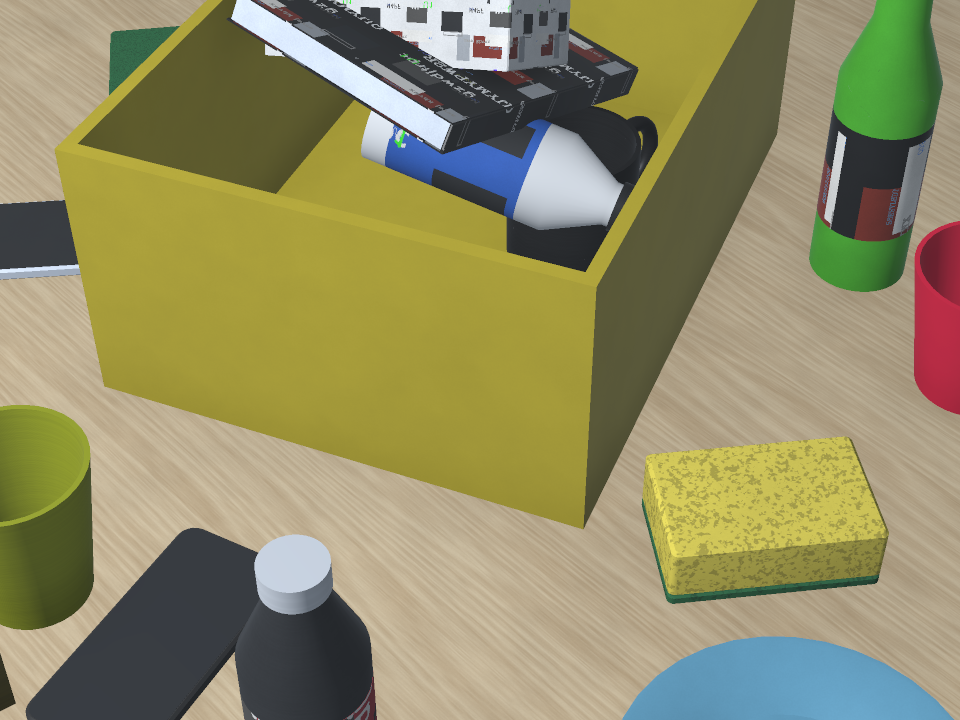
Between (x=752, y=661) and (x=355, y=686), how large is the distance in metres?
0.23

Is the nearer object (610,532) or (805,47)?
(610,532)

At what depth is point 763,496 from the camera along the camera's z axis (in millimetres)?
880

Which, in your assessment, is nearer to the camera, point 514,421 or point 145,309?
point 514,421

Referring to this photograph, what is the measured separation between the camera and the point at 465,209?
44.18 inches

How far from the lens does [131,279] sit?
36.61 inches

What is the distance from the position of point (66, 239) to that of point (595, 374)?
0.41 metres

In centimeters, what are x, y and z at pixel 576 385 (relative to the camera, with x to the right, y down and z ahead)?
(4.8, 1.3, 84.9)

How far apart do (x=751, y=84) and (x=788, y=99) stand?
0.18 m

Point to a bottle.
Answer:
[303,641]

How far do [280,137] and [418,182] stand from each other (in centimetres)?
9.7

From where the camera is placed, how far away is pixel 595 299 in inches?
31.77

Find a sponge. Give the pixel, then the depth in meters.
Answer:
[762,519], 0.868 meters

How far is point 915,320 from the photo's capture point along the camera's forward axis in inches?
38.25

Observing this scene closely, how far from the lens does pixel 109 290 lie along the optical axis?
3.095 ft

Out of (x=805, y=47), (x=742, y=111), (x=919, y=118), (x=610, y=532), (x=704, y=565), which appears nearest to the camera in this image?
(x=704, y=565)

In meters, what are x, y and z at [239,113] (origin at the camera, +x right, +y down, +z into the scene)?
(-0.150, -0.153, 1.056)

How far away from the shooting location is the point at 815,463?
898 mm

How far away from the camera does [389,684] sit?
0.84m
